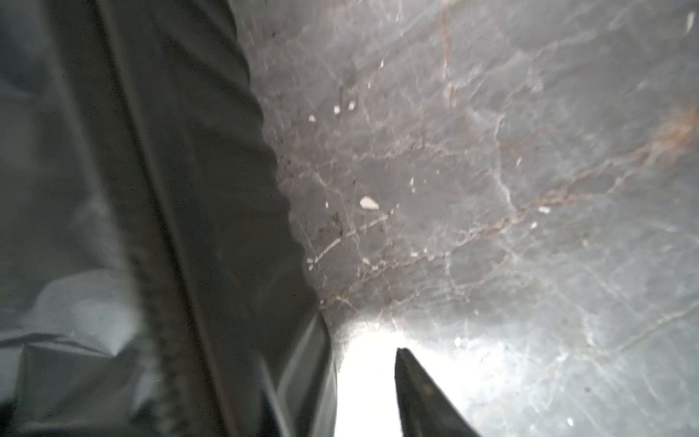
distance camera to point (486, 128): 108 mm
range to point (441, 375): 118 mm
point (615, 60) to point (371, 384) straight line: 168 mm
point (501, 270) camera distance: 110 mm
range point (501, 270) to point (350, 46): 120 mm
